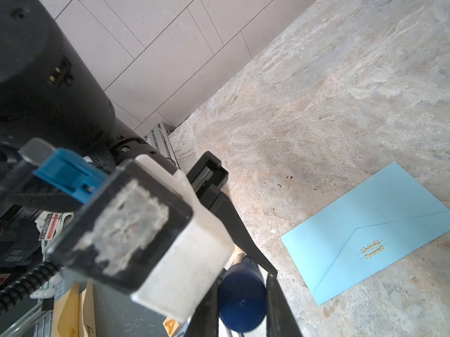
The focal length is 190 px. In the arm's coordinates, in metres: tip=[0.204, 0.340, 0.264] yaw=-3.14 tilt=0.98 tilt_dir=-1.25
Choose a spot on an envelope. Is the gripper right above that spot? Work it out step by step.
Envelope: pixel (387, 216)
Going straight down, the gripper lands at: (241, 290)
Error right in the image ≈ 0.129 m
Error up in the image ≈ 0.082 m
Image right, in the arm's axes = (cos(yaw), sin(yaw)) = (cos(-3.14), sin(-3.14)) = (-1.000, -0.002)
Image up, in the arm's axes = (-sin(yaw), cos(yaw)) = (0.002, -1.000)
Move = error right · image right + error up · image up = 0.129 · (-1.000, -0.002) + 0.082 · (0.002, -1.000) = (-0.129, -0.082) m
Target = tip + move = (0.204, 0.340) + (-0.129, -0.082) = (0.075, 0.258) m
Length of the move = √((-0.129)² + (-0.082)²) = 0.153 m
Lined up (within 0.02 m)? 0.153 ≥ 0.02, so no
